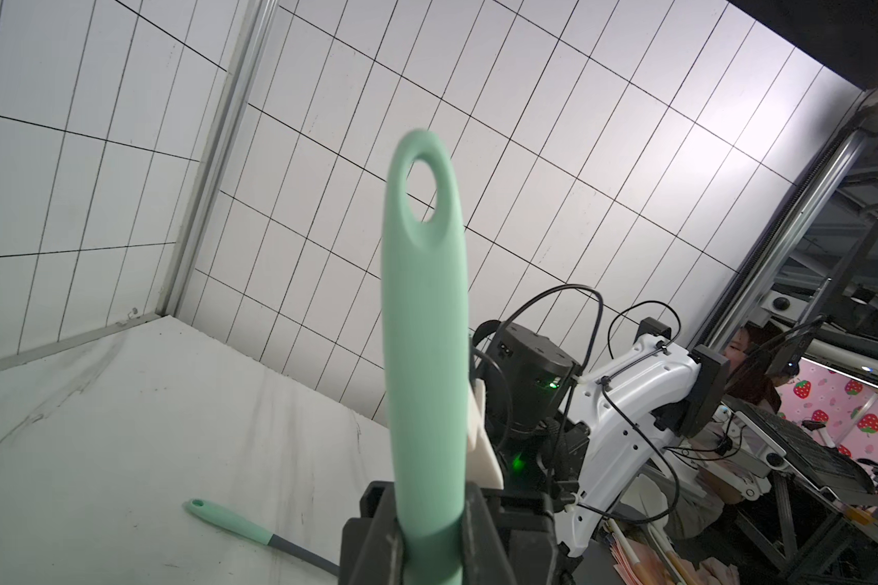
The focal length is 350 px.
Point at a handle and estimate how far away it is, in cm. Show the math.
Location: (216, 515)
Edges: (186, 502), (270, 537)
Size in pixels = √((270 - 186)² + (537 - 502)²) = 91 px
Physical size ≈ 10.4 cm
Depth = focal length × physical size / size in pixels = 350 × 10.4 / 91 = 40.0 cm
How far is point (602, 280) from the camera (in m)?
0.677
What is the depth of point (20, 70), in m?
0.360
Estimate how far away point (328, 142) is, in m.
0.648
